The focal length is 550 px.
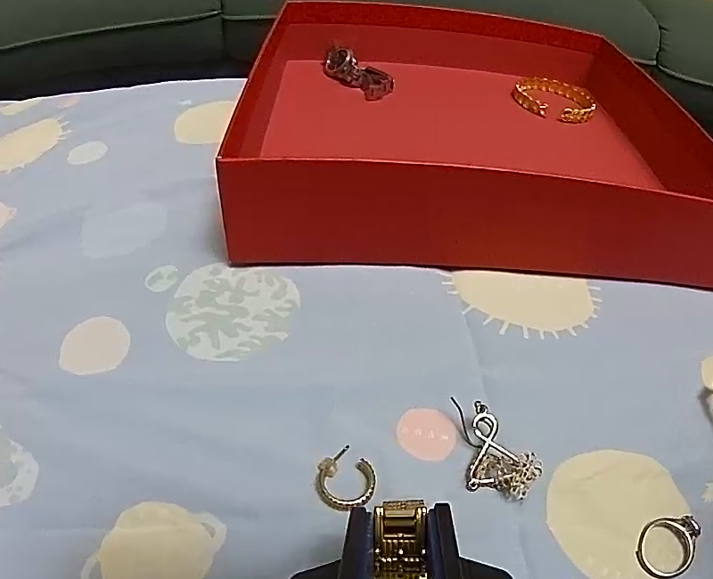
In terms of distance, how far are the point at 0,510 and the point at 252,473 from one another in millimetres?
87

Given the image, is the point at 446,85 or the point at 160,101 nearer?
the point at 160,101

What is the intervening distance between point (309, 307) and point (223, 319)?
3.2 cm

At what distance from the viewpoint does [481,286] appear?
0.716 feet

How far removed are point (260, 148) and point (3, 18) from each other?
0.841 metres

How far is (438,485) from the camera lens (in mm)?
156

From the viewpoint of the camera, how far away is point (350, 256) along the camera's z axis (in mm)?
217

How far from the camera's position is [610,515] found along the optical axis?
14.9cm

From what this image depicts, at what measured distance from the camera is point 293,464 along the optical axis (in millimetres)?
160

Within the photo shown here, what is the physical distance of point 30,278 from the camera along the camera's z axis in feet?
0.705

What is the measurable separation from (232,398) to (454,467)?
7.5 cm

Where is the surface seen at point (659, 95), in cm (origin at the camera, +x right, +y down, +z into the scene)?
(18.2, -12.9, 29.4)

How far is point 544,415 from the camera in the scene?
6.91 inches

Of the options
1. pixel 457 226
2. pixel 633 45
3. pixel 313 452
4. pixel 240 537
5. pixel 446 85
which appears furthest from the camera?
pixel 633 45

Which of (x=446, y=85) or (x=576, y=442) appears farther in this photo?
(x=446, y=85)

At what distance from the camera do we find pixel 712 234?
0.204m

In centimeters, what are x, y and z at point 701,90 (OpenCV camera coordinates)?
(57.0, -37.1, 77.2)

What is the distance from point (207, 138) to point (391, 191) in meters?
0.147

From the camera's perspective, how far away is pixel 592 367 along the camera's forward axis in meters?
0.191

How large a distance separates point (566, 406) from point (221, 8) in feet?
2.661

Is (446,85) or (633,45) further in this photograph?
(633,45)

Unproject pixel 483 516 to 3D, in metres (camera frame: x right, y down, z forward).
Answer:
(0.037, 0.066, 0.149)

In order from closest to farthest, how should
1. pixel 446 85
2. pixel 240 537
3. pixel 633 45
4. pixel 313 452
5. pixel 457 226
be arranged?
pixel 240 537
pixel 313 452
pixel 457 226
pixel 446 85
pixel 633 45
